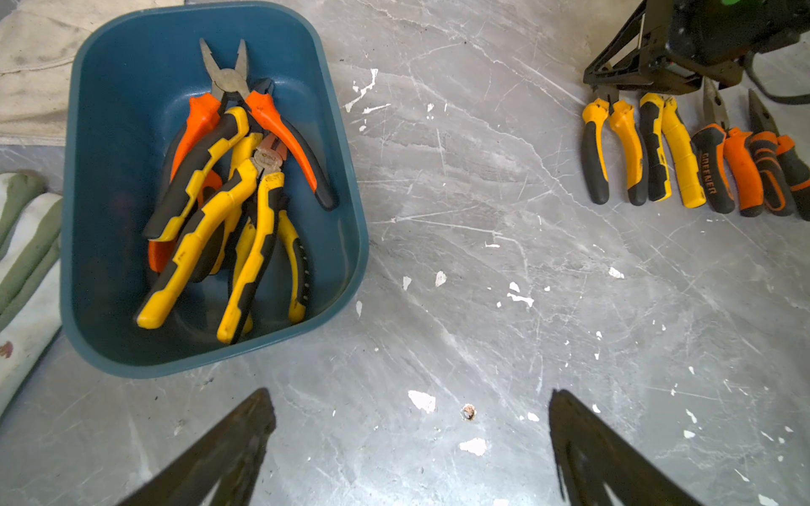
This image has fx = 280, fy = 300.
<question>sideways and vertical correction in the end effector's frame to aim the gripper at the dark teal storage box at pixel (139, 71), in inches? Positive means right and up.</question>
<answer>-9, 4</answer>
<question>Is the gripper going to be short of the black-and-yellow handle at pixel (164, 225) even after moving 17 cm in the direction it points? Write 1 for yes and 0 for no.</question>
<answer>0</answer>
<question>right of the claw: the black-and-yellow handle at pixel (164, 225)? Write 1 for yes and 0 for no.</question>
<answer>0</answer>
